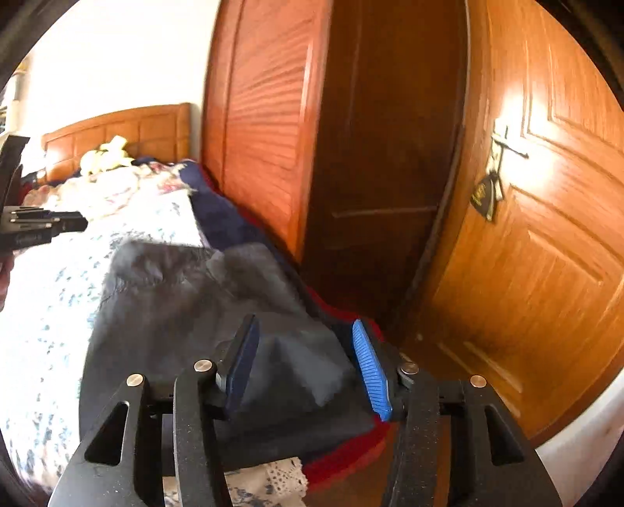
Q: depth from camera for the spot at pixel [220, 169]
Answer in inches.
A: The depth of the spot at pixel [220, 169] is 40 inches.
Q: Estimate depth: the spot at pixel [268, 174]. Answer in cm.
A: From the viewpoint of this photo, the spot at pixel [268, 174] is 57 centimeters away.
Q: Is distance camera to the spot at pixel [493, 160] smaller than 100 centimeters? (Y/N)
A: Y
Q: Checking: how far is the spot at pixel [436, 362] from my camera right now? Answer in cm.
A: The spot at pixel [436, 362] is at a depth of 80 centimeters.
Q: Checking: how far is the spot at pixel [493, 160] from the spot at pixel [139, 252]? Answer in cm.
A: The actual distance between the spot at pixel [493, 160] and the spot at pixel [139, 252] is close to 89 centimeters.
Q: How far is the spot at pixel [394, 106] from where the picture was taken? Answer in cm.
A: The camera sees the spot at pixel [394, 106] at a depth of 42 centimeters.
